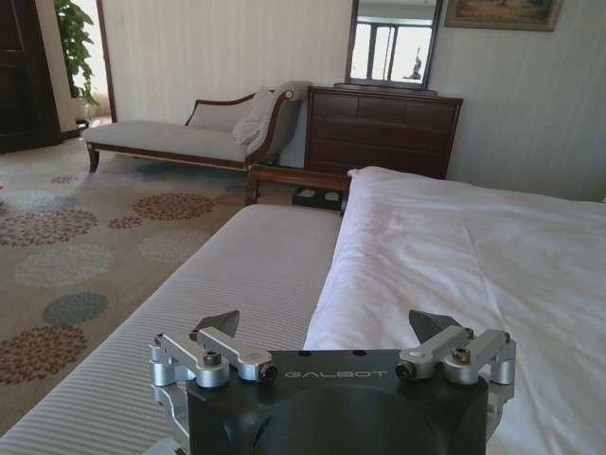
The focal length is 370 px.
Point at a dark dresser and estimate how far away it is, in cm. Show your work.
Position in the image: (379, 128)
Opposite edges: (307, 126), (453, 135)
Size in the image = √((453 - 307)² + (135 - 126)²) = 146 px
Real size ≈ 113.9 cm
Depth = focal length × real size / size in the image = 370 × 113.9 / 146 = 288.7 cm
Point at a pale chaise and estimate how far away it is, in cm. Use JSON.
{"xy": [190, 137], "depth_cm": 312.4}
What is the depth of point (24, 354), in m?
1.328
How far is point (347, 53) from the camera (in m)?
3.192
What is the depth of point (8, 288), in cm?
167.7
